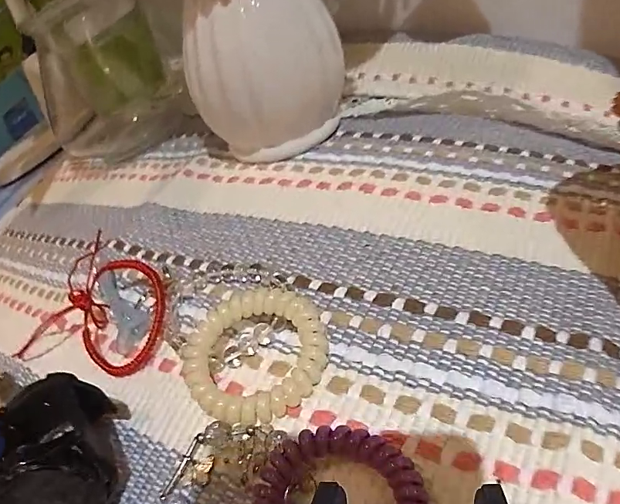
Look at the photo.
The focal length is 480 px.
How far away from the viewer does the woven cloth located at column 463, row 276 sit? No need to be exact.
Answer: 19 cm
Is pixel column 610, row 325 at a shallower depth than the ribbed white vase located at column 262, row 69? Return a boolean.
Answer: true
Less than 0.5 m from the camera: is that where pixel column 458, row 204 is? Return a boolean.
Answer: true
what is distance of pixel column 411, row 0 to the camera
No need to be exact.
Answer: 32 cm
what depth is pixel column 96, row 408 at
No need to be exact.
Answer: 16 cm
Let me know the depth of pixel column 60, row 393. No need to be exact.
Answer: 16 cm
